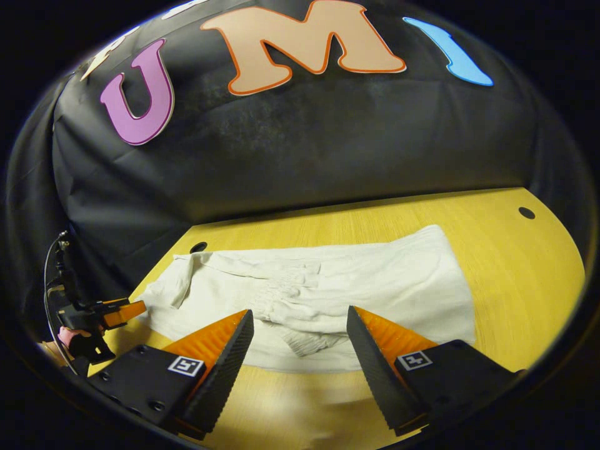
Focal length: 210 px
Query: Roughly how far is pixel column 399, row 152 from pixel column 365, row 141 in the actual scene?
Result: 2.8 inches.
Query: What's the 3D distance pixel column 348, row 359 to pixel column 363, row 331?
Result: 4.0 inches.
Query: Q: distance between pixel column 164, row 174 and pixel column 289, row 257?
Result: 14.2 inches.
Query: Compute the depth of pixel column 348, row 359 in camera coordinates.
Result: 6.3 inches.
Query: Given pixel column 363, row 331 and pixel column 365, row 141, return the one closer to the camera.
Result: Pixel column 363, row 331.
